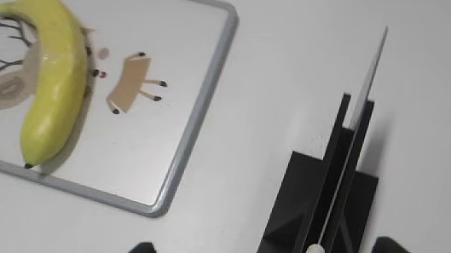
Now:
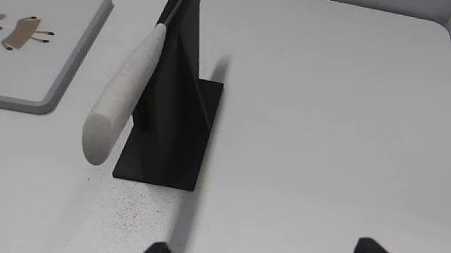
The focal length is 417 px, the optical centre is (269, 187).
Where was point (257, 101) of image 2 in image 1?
[420, 213]
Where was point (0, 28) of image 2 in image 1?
[103, 74]
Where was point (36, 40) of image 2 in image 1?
[146, 96]
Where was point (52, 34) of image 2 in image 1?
[164, 85]
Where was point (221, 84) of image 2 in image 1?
[375, 180]
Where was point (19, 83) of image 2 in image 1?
[127, 169]
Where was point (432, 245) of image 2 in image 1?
out of view
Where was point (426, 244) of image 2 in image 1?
out of view
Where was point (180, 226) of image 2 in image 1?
out of view
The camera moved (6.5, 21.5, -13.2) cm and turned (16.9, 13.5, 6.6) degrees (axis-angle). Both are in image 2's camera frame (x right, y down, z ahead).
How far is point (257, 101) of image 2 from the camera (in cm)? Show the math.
In image 1: (420, 213)
Lens distortion: small
With the camera's turn undone = (420, 213) rotated by (-16.9, -13.5, -6.6) degrees = (330, 325)
Disparity in y = 325 - 101 = 224 px
Pixels from centre = 325 - 187 = 138 px
Depth = (focal length × move down - pixels from centre × move ahead) / disparity = (417 × 21.5 - 138 × (-13.2)) / 224 = (8965.5 - (-1821.6)) / 224 = 10787.1 / 224 = 48.2 cm
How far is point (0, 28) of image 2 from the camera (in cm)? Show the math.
In image 1: (103, 74)
Lens distortion: small
With the camera's turn undone = (103, 74) rotated by (-16.9, -13.5, -6.6) degrees = (-24, 221)
Disparity in y = 221 - 28 = 193 px
Pixels from centre = 221 - 187 = 34 px
Depth = (focal length × move down - pixels from centre × move ahead) / disparity = (417 × 21.5 - 34 × (-13.2)) / 193 = (8965.5 - (-448.8)) / 193 = 9414.3 / 193 = 48.8 cm
